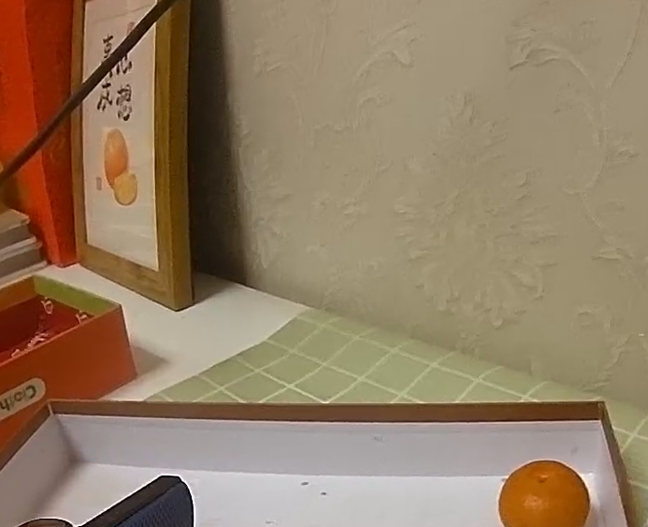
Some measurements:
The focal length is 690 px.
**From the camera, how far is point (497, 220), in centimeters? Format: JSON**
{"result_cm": 45.9}

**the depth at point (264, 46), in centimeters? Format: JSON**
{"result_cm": 58.5}

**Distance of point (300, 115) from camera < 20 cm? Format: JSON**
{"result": false}

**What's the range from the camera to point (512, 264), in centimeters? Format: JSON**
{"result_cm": 46.0}

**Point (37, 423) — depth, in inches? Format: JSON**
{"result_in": 15.4}

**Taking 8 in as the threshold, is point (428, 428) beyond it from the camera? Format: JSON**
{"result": true}

